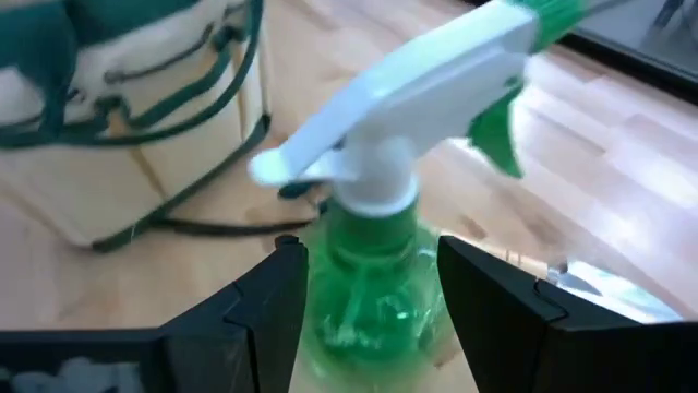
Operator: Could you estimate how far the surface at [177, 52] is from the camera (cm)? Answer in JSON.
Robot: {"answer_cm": 17.7}
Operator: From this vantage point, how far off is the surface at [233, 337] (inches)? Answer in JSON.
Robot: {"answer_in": 2.1}
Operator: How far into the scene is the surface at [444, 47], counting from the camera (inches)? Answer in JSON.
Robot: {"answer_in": 3.4}
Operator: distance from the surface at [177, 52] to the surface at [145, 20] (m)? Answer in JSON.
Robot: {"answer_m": 0.019}
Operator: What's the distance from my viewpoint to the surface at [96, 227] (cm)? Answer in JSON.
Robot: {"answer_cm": 21.5}
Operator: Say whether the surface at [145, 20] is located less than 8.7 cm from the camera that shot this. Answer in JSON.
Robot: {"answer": false}
